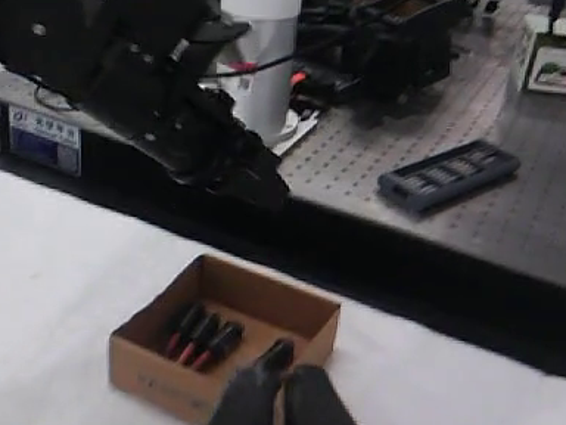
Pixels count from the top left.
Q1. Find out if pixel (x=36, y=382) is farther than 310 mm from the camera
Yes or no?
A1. Yes.

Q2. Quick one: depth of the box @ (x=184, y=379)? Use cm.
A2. 57.3

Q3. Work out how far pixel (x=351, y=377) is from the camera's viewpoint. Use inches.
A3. 25.3

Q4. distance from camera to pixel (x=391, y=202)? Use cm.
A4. 79.7

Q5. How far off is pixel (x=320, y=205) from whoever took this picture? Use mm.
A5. 788

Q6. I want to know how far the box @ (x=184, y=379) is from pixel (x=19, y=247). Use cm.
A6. 29.8

